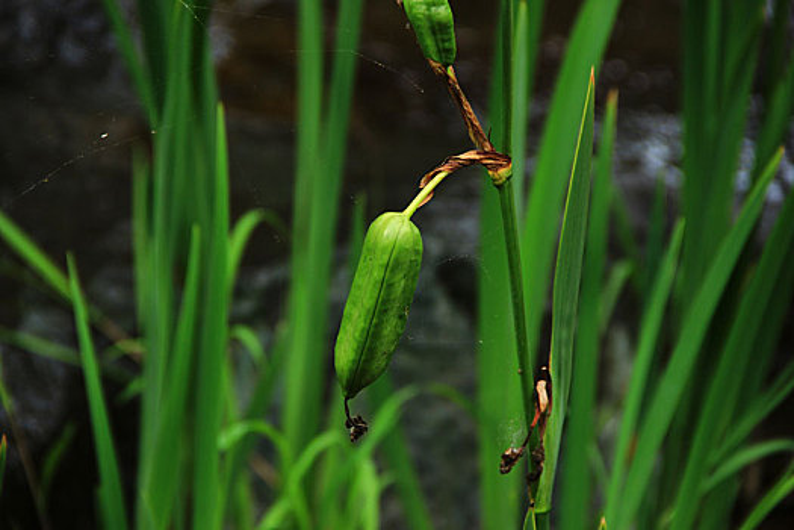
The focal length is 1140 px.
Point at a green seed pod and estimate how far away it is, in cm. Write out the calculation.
Position in the image: (377, 302)
Opposite edges: (348, 399), (403, 214)
Apparent size = sqrt((403 - 348)**2 + (399 - 214)**2) = 193 px
Physical size ~ 5.2 cm
Distance from the camera = focal length * physical size / apparent size = 1140 * 5.2 / 193 = 30.7 cm
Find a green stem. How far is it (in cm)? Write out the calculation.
Position in the image: (517, 291)
Opposite edges: (505, 182), (527, 427)
Apparent size = sqrt((527 - 505)**2 + (427 - 182)**2) = 246 px
Physical size ~ 6.8 cm
Distance from the camera = focal length * physical size / apparent size = 1140 * 6.8 / 246 = 31.5 cm
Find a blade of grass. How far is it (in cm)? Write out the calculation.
Position in the image: (566, 297)
Opposite edges: (545, 515), (590, 70)
Apparent size = sqrt((590 - 545)**2 + (515 - 70)**2) = 447 px
Physical size ~ 14.9 cm
Distance from the camera = focal length * physical size / apparent size = 1140 * 14.9 / 447 = 38.0 cm
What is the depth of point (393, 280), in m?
0.306
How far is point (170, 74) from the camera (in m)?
0.501
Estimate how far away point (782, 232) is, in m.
0.507
